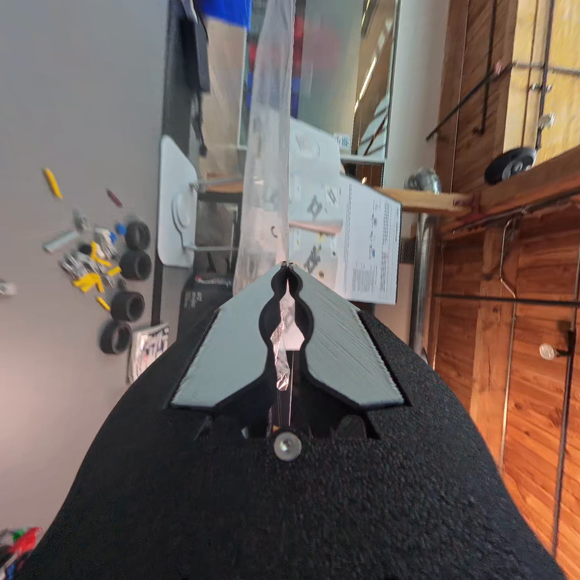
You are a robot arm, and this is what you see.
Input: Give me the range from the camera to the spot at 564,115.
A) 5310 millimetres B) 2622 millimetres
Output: B
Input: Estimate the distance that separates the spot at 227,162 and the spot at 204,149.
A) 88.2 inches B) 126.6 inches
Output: B
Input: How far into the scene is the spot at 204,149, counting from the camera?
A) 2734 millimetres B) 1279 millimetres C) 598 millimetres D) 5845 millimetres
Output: C
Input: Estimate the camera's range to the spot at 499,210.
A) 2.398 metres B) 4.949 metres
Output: A
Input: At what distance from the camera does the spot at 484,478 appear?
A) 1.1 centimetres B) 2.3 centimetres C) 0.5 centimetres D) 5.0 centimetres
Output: D
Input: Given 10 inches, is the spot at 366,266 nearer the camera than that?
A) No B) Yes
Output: A
